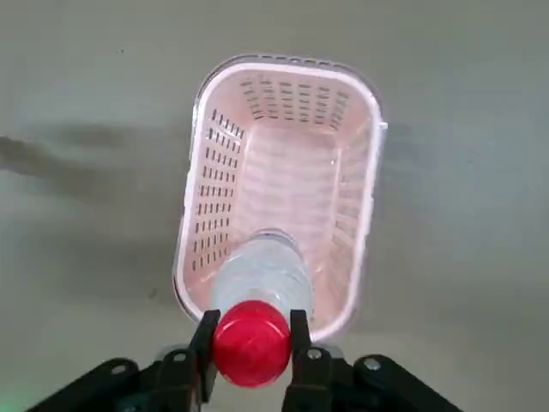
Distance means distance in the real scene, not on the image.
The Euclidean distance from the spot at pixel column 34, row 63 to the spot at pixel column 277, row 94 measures 45.1cm.
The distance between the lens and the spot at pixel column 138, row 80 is 53.8cm.
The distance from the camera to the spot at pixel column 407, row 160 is 50.3cm.
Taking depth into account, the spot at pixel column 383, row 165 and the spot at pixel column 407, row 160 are 3.5cm apart.
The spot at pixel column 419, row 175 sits 50.2cm from the camera.
